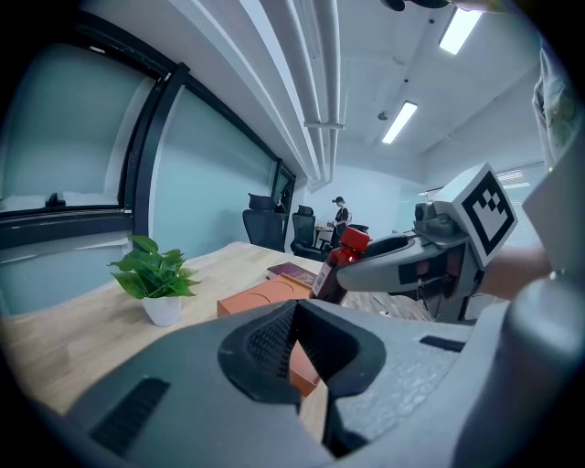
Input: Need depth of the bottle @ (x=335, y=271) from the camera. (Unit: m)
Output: About 0.15m
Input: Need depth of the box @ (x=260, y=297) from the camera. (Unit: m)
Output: About 0.33m
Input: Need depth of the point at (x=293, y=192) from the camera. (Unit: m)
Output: About 2.85m
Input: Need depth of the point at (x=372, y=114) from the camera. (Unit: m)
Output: About 2.09m
